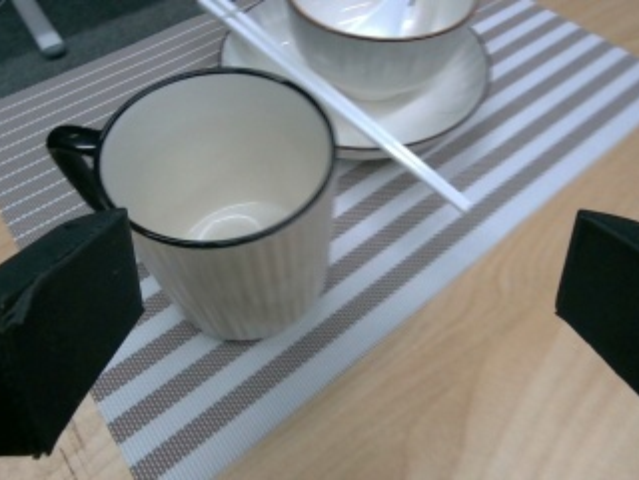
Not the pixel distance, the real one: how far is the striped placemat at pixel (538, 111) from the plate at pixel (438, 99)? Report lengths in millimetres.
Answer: 76
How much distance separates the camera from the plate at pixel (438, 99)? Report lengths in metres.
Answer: 0.30
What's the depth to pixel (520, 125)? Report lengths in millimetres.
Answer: 302
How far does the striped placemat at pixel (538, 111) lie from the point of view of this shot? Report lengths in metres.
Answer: 0.31
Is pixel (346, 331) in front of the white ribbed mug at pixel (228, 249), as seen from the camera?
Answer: no
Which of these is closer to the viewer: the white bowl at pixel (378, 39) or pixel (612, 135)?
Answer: white bowl at pixel (378, 39)
